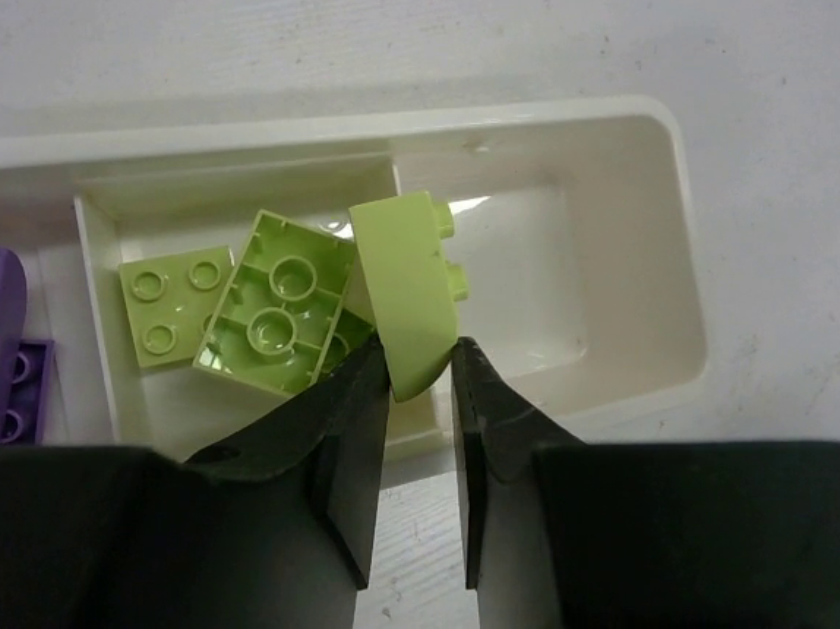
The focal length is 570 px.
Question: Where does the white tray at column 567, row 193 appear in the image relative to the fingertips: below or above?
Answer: Above

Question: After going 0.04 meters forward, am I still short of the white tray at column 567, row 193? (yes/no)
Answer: Yes

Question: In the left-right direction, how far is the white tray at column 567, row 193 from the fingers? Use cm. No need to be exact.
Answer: right by 5

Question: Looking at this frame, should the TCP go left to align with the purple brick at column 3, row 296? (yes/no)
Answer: Yes

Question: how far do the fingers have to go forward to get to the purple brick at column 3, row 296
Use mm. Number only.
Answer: 6

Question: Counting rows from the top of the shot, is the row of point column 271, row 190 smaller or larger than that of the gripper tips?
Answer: Smaller

